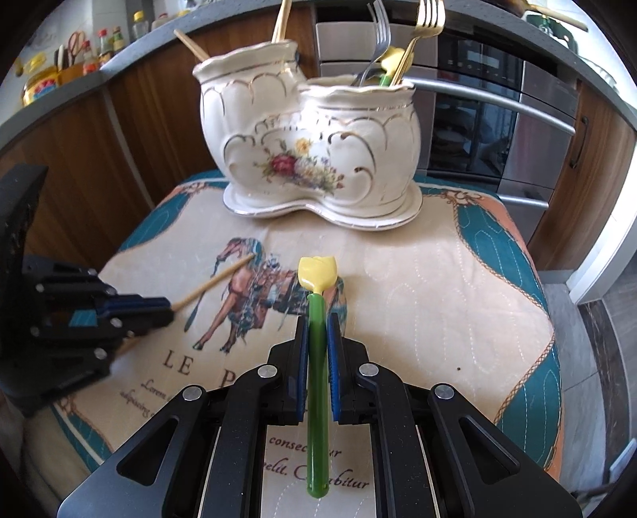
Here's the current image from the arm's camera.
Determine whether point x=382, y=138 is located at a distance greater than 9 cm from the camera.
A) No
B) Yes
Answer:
B
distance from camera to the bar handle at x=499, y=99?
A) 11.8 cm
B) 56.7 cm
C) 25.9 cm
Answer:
C
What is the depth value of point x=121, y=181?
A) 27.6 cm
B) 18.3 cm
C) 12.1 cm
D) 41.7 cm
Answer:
D
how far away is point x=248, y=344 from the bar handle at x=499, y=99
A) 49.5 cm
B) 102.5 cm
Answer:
A
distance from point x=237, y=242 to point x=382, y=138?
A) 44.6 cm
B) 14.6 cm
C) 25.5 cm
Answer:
B
